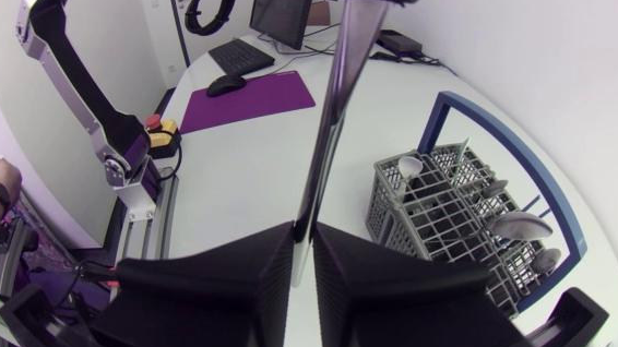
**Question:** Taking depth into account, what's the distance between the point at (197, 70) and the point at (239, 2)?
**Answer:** ~65.8 inches

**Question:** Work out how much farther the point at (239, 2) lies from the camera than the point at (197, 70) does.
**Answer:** ~42.4 inches

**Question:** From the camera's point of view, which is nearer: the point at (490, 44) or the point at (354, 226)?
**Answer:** the point at (354, 226)

